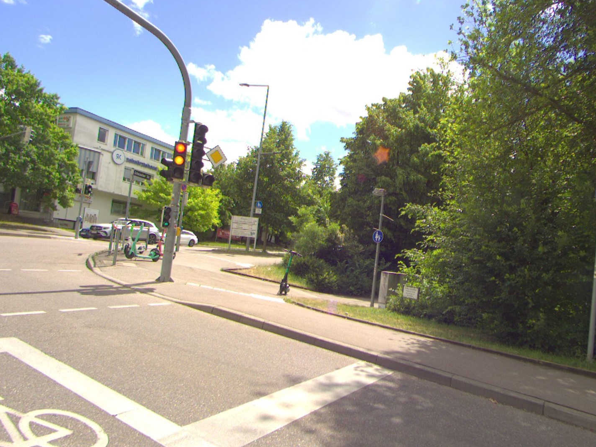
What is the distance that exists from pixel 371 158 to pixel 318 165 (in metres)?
10.4

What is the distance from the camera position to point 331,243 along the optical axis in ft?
65.5

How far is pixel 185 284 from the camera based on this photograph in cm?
984

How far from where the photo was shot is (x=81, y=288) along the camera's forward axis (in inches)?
326

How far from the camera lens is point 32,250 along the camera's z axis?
1423 cm

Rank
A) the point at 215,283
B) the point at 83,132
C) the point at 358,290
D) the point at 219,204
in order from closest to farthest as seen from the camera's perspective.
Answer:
the point at 215,283 < the point at 358,290 < the point at 83,132 < the point at 219,204

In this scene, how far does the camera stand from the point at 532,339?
23.6ft

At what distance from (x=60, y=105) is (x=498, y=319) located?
36.5 m

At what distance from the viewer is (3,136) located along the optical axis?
32.6 meters

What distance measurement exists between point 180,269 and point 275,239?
6342cm

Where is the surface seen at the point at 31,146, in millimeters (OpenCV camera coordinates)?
(-18444, -5085, 31198)

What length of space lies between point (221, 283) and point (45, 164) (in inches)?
1069

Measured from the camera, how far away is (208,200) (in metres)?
45.7

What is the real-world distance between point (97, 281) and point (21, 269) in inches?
73.0

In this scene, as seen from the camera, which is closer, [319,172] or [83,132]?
[319,172]

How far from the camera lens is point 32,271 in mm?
9662

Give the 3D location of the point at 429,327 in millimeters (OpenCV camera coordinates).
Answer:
(2827, 2151, 8575)

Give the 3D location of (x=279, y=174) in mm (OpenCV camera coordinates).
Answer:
(-1075, -2928, 26174)

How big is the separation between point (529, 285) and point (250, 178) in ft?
74.0

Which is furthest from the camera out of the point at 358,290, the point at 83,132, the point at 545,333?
the point at 83,132

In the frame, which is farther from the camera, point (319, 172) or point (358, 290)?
point (319, 172)

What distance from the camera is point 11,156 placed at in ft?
97.1

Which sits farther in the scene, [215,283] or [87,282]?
[215,283]
